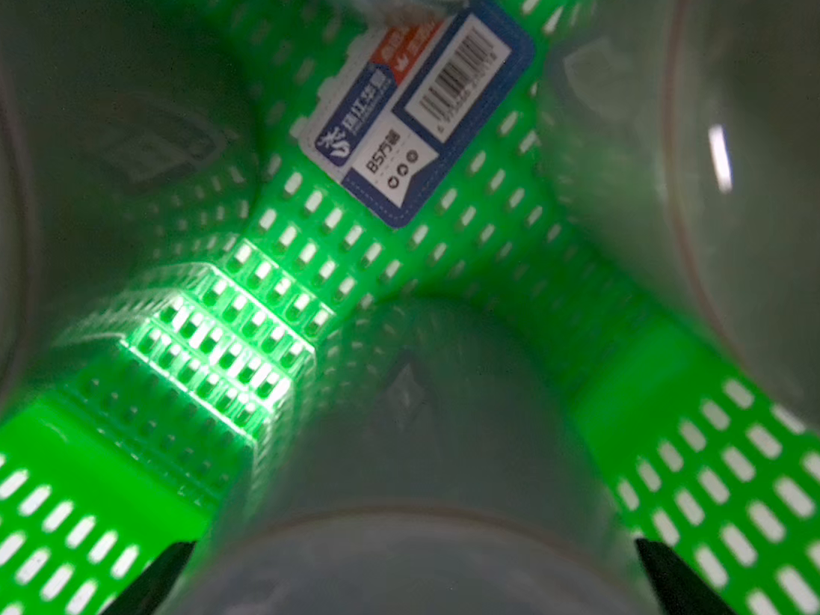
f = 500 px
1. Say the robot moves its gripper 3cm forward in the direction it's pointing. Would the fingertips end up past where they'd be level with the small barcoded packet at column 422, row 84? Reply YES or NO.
NO.
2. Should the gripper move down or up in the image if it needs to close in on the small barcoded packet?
Up.
